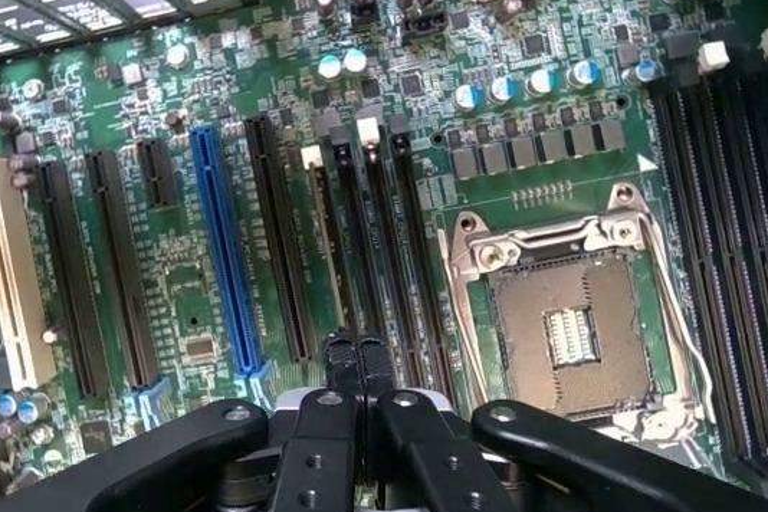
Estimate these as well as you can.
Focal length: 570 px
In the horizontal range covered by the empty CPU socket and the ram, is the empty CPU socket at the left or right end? right
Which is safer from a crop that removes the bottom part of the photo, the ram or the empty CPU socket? the ram
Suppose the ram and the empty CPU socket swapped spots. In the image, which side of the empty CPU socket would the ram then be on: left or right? right
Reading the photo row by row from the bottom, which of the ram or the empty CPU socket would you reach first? the empty CPU socket
